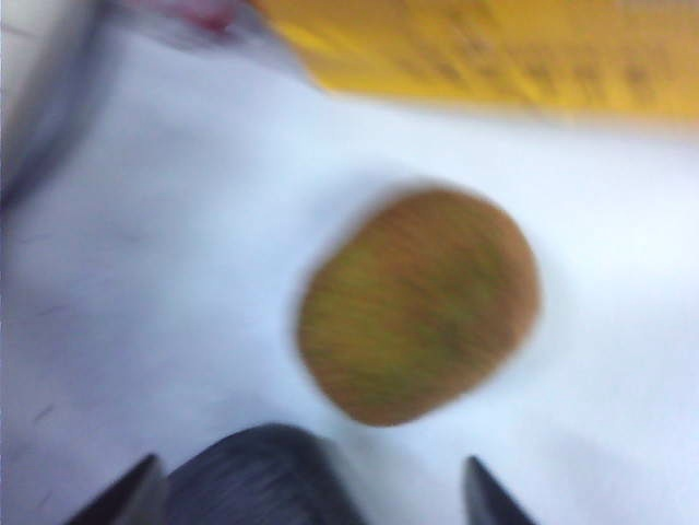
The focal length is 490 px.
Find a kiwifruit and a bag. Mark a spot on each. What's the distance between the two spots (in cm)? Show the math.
Kiwifruit: pixel (421, 306), depth ≈ 11.8 cm
Bag: pixel (493, 55), depth ≈ 12.8 cm
Gap in the image plane ≈ 6.7 cm
Depth gap = 12.8 − 11.8 = 1.0 cm
Distance = √(gap in the image plane² + depth gap²) = √(6.7² + 1.0²) = 6.8 cm
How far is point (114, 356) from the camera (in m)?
0.19
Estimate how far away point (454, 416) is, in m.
0.16
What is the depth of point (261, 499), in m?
0.15
